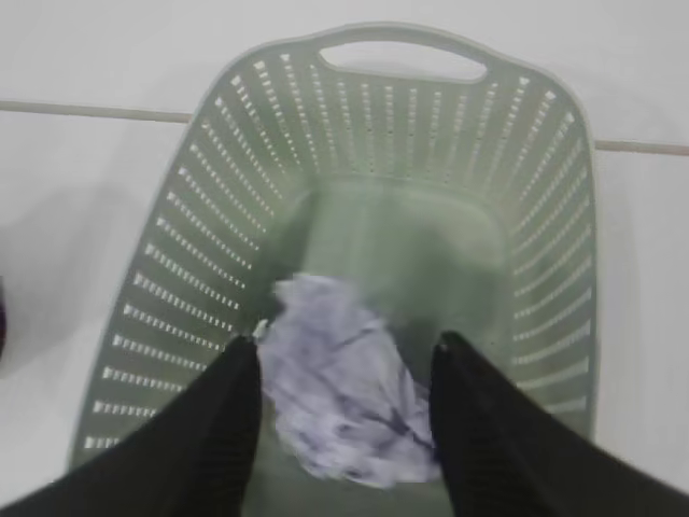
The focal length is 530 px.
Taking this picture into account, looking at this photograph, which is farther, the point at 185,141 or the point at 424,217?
the point at 424,217

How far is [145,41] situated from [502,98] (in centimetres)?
25.2

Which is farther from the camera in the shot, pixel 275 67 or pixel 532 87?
pixel 275 67

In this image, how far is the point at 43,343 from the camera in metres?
0.281

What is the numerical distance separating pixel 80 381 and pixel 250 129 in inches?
6.13

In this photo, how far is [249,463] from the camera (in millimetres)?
106

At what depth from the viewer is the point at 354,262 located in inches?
10.63

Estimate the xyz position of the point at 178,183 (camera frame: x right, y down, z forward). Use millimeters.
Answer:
(-65, -21, 205)

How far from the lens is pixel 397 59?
12.44 inches

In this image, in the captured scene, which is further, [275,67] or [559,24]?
[559,24]

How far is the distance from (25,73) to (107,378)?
0.272 meters

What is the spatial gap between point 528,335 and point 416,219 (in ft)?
0.267

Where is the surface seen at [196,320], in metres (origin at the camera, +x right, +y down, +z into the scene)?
(-0.064, 0.035, 0.225)

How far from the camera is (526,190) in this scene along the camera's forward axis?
233 millimetres

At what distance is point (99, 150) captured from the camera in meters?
0.323

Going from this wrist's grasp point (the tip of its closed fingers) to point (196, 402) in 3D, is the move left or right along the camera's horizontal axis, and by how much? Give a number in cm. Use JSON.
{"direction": "left", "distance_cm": 2.3}

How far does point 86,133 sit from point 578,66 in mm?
295

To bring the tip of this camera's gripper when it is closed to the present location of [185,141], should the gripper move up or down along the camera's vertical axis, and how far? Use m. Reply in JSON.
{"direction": "up", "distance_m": 0.063}

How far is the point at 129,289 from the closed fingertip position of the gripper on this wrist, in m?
0.099

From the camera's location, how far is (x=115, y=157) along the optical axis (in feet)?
1.049

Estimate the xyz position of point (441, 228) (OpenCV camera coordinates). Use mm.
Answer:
(49, -5, 271)

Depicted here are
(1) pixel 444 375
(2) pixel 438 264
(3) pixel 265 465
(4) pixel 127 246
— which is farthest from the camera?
(4) pixel 127 246

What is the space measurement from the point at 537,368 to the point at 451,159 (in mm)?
103

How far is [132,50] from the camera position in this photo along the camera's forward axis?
0.350 metres

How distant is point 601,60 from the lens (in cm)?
29.9

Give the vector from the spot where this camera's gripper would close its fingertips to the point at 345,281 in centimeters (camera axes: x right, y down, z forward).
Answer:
(0.0, -0.4, 14.6)

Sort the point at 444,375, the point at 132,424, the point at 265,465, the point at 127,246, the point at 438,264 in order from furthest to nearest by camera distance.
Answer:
the point at 127,246, the point at 438,264, the point at 265,465, the point at 132,424, the point at 444,375
